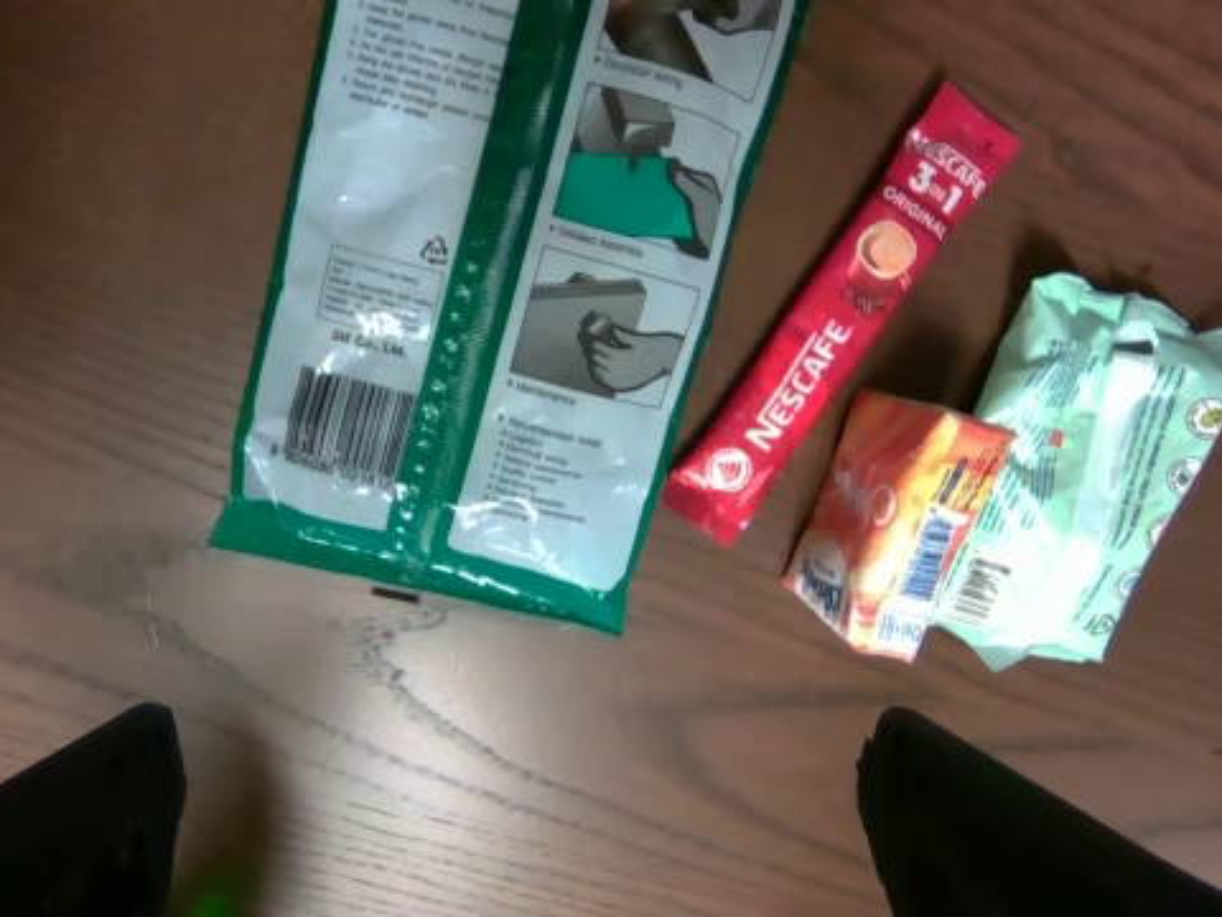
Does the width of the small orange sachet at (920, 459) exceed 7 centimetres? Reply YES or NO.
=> NO
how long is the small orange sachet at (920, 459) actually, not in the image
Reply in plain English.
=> I make the small orange sachet at (920, 459) about 7.1 centimetres.
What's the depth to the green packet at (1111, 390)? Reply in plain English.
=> I'd estimate 25.9 centimetres.
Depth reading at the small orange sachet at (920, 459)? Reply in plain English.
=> It's 23.2 centimetres away.
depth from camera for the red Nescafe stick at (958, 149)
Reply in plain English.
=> 25.2 centimetres.
